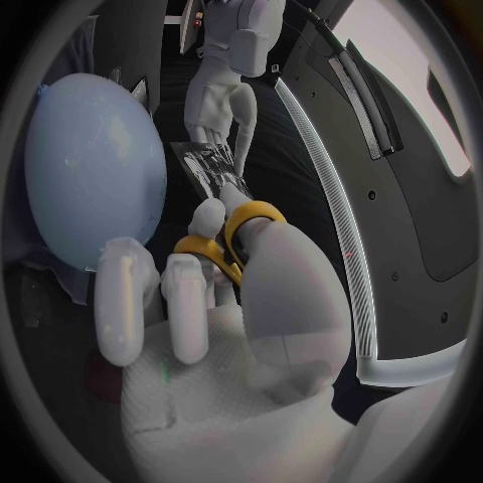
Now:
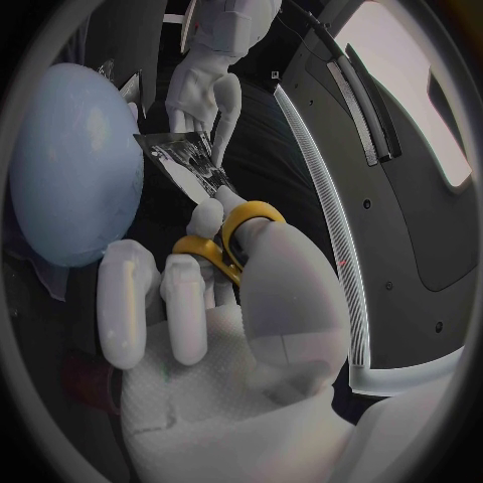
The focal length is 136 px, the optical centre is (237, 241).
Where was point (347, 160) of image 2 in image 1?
[351, 151]
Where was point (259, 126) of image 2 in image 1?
[261, 121]
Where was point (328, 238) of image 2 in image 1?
[334, 230]
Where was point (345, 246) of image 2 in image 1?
[351, 237]
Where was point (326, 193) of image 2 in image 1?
[331, 185]
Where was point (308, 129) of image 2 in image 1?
[310, 121]
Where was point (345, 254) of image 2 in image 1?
[351, 245]
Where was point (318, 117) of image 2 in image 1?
[320, 109]
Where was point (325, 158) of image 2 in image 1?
[329, 150]
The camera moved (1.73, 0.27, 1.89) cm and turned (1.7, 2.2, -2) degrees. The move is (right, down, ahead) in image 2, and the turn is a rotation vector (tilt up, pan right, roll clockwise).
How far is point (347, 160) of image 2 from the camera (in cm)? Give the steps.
In image 1: (351, 151)
Lens distortion: too large to triangulate
Depth: about 103.3 cm
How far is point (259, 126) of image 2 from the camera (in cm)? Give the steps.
In image 1: (261, 121)
Lens distortion: too large to triangulate
Depth: about 132.6 cm
